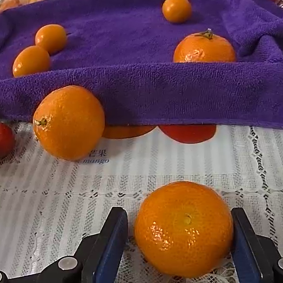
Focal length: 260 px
**How much distance lies between the mandarin at pixel (183, 227) and pixel (40, 136), point to point, in millimetres? Return JSON.**
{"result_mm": 93}

**From this vantage point, how far off is the mandarin at pixel (183, 227), in millimetres? Return JSON.**
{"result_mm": 91}

**From where the camera sits, does pixel (9, 170) lie nearer than pixel (82, 224)? Return JSON.**
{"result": false}

**What's the distance to pixel (193, 130) from the camera position, in millimetres? Return JSON.**
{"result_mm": 162}

